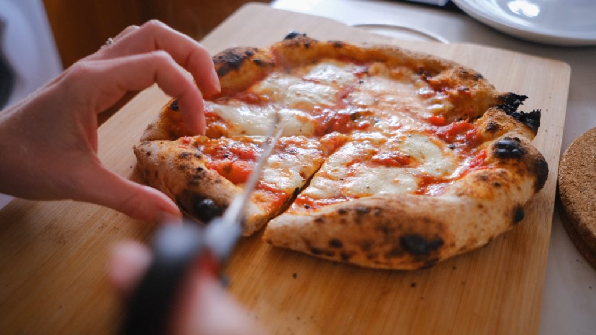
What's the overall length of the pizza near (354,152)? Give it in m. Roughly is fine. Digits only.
0.27
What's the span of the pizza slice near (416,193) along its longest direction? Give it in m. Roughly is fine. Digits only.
0.18
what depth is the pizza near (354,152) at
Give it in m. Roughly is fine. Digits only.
0.50
